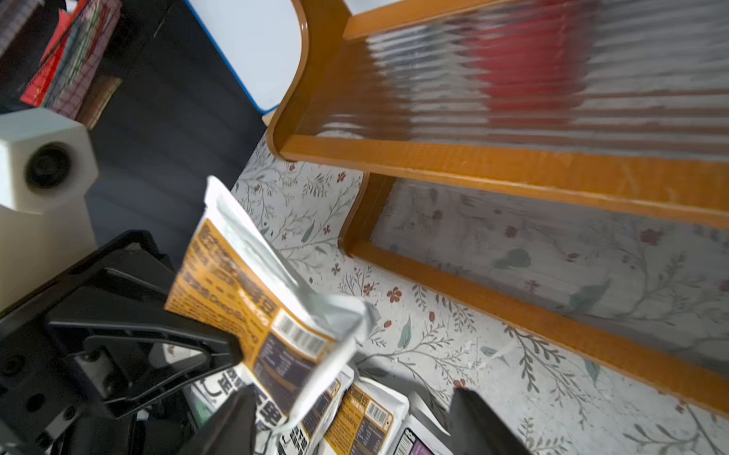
From the look of it, the barcode seen at (302, 336) is 4.6in from the camera.
Of the spot at (113, 356) and the spot at (242, 172), the shallower in depth is the spot at (113, 356).
Measured in 3D, the distance from the spot at (242, 172) to the spot at (113, 356) is 23.3in.
The depth of the spot at (124, 352) is 5.6in.
From where the picture was taken, the spot at (58, 336) is about 4.9in away.
Comparing how far the spot at (276, 32) and the spot at (26, 270) are from the camera, the farther is the spot at (276, 32).
Measured from the camera, the spot at (494, 128) is 6.7in away.
